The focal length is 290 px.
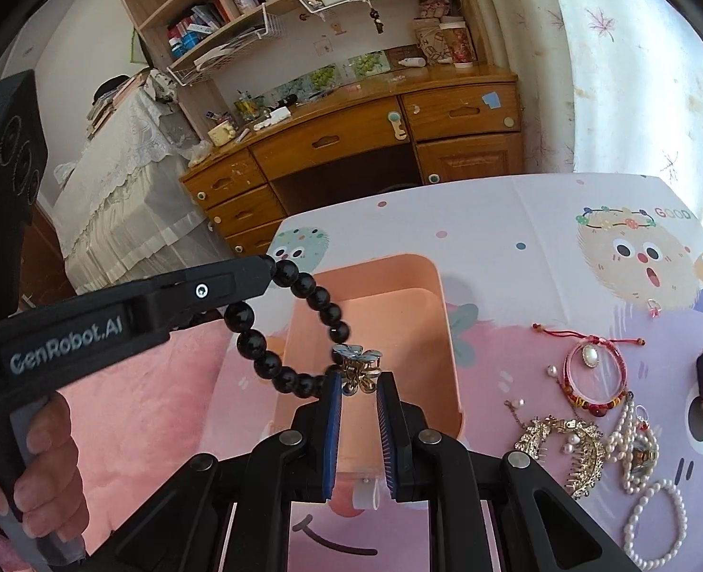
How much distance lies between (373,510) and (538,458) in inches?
4.84

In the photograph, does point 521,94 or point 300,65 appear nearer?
point 521,94

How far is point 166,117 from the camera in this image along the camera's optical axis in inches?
36.32

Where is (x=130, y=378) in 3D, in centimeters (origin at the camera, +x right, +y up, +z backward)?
(-58.1, -22.6, -57.5)

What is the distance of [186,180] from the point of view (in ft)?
3.14

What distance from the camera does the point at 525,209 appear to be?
30.1 centimetres

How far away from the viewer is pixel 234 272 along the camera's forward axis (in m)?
0.12

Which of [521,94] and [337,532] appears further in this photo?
[521,94]

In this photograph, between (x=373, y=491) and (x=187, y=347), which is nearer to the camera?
(x=373, y=491)

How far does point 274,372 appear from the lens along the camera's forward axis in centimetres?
13.4

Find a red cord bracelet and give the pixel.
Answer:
[591, 368]

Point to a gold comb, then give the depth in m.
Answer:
(567, 439), 0.141 m

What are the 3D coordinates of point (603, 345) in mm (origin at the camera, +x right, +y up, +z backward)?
(208, -44, -170)

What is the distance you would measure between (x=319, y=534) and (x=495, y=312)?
234 mm

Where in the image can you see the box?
[433,287]

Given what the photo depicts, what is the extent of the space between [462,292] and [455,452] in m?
0.21

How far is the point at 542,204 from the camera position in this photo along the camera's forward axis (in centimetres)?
29.6

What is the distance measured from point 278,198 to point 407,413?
102.4 centimetres

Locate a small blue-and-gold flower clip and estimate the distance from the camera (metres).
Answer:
(358, 364), 0.137 metres

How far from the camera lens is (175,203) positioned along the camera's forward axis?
1.05m

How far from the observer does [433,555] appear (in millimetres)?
39
